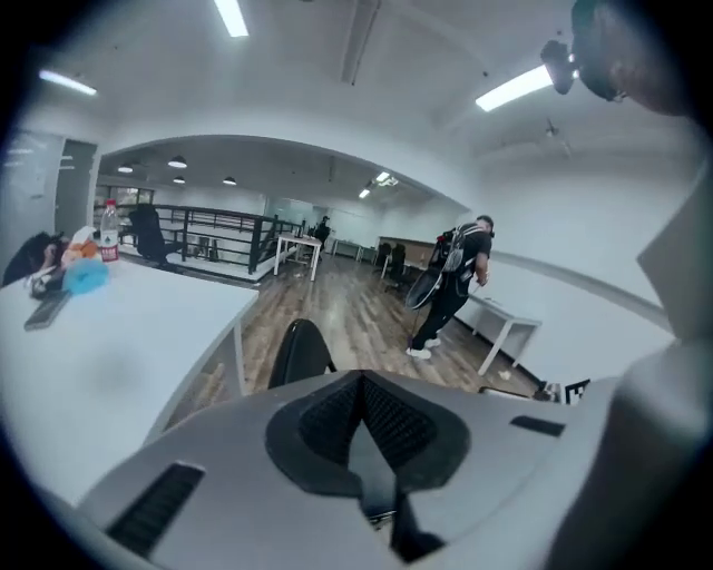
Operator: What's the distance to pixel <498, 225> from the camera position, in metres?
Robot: The camera is 2.454 m from pixel <498, 225>.
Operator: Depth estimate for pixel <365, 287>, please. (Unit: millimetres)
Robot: Pixel <365, 287> sits about 3884 mm away.
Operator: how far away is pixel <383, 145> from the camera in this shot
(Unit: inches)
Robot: The depth is 88.9 in.
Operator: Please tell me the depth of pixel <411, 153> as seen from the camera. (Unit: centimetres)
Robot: Roughly 236.9 cm.
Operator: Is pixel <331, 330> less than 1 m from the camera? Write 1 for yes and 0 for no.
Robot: 0
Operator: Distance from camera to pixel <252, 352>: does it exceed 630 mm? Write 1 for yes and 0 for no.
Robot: 1
